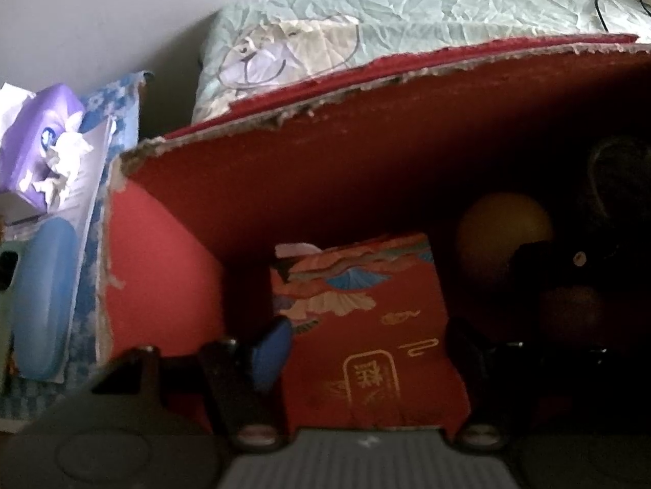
Panning which way, left or right, would carry the orange ball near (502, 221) out of view before it ever reaches the centre? Left
Should a person facing the camera turn right to look at the orange ball? No
